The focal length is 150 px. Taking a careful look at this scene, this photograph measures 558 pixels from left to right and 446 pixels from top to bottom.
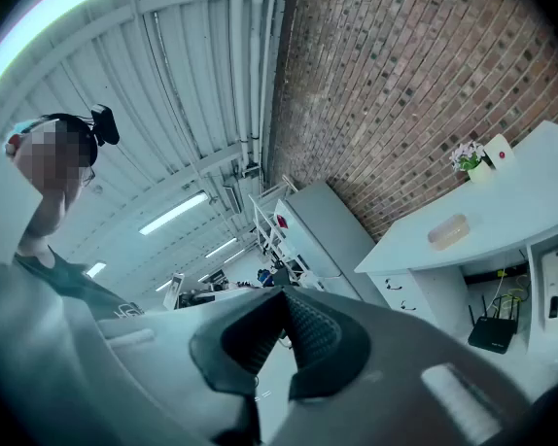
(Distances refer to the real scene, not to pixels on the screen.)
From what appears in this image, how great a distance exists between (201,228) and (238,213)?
1086 mm

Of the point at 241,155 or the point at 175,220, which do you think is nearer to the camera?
the point at 241,155

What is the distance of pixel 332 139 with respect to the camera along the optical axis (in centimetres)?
112.8

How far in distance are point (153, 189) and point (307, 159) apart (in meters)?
2.175

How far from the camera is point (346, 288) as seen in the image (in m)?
1.132

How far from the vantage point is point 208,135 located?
172.1 centimetres

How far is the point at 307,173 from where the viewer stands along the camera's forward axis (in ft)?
5.630

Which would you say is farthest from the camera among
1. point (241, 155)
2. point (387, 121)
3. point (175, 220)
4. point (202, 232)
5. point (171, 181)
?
point (202, 232)

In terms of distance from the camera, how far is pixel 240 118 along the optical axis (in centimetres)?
136.9

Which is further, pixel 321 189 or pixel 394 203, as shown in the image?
pixel 321 189

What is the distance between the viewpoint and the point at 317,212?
1302 mm

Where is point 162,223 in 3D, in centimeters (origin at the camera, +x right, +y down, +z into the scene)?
(-172.4, 1.6, 186.4)

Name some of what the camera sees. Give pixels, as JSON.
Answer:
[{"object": "container", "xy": [447, 231]}]

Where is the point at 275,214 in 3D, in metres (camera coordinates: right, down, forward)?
(-0.037, -0.093, 1.559)

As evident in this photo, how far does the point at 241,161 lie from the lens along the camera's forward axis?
7.220 ft

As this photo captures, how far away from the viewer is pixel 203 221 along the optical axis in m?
3.520

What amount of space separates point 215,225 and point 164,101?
3.054m

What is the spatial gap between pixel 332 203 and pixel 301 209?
1.098 feet
